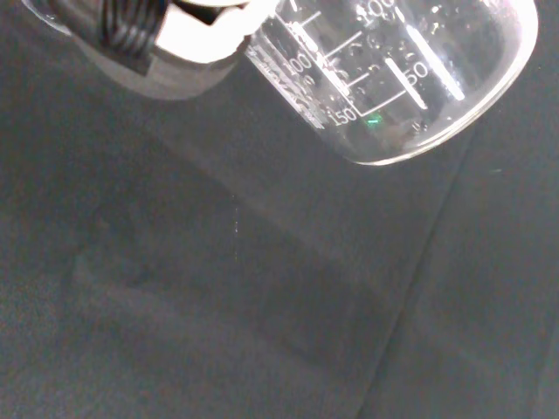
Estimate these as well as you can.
- What's the length of the vector from the surface at (89, 104) to the surface at (272, 346)? [inches] Leave out the unit.
= 6.9
- Which one is closer up, the dark cloth near (262, 305) or the surface at (498, 196)?
= dark cloth near (262, 305)
- What distance is the surface at (536, 158) from the camera at? [inches] Leave out the unit.
= 19.3
